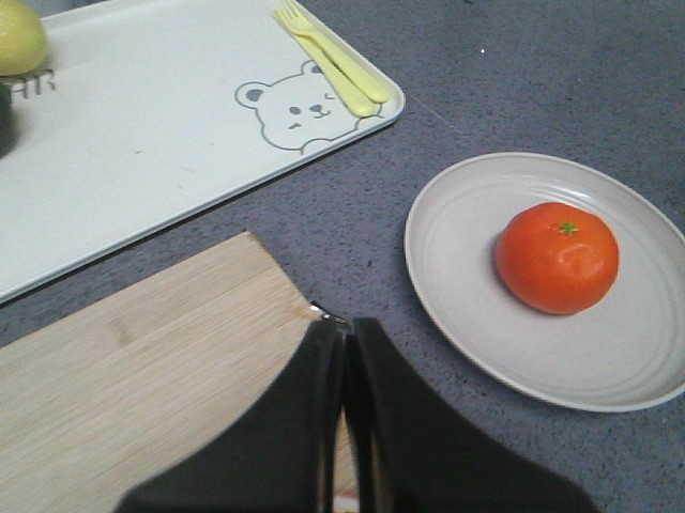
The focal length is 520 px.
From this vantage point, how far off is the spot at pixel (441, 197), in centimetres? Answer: approx. 38.1cm
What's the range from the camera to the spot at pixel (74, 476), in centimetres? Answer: approx. 25.0cm
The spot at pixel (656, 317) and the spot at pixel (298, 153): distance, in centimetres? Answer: approx. 27.8cm
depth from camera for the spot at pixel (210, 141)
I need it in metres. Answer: approx. 0.412m
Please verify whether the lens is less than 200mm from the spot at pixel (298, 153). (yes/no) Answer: no
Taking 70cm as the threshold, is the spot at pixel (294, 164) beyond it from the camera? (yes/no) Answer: no
